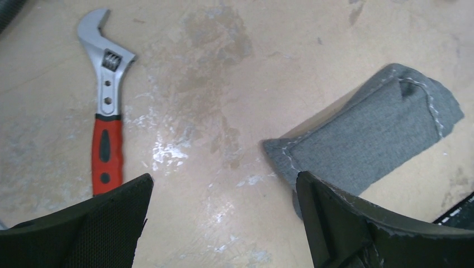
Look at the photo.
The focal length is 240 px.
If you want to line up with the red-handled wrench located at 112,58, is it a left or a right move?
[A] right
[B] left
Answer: [B]
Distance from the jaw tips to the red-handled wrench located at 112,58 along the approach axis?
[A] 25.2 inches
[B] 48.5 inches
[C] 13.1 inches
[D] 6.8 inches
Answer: [D]
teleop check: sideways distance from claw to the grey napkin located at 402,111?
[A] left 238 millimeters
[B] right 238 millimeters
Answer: [B]
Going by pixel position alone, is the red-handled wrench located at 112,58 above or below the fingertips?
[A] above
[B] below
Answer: [A]
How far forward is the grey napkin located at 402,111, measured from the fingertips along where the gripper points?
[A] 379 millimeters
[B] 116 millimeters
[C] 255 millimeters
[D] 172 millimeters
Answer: [D]
